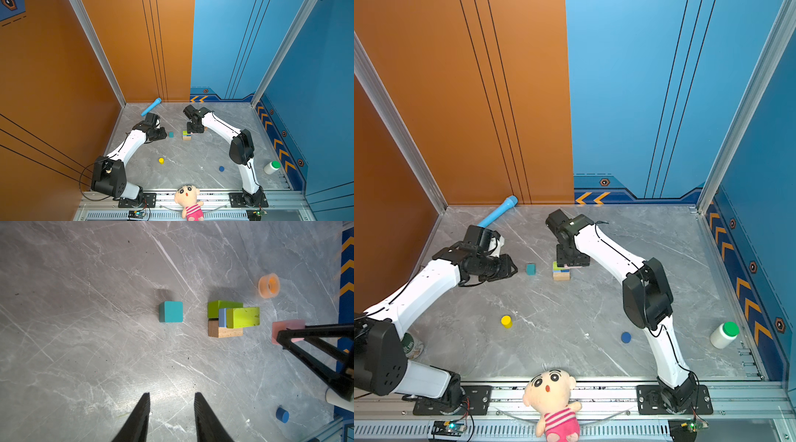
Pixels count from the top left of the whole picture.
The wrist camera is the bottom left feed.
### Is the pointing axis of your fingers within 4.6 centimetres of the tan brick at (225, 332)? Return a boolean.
False

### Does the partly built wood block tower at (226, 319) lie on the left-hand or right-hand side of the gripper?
Right.

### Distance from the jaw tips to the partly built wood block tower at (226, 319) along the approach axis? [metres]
Around 0.127 metres.

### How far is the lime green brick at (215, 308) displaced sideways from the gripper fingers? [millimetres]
Right 80 millimetres.

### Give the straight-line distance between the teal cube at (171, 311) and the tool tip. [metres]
Around 0.118 metres.

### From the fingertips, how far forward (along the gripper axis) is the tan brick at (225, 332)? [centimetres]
Around 13.6 centimetres.

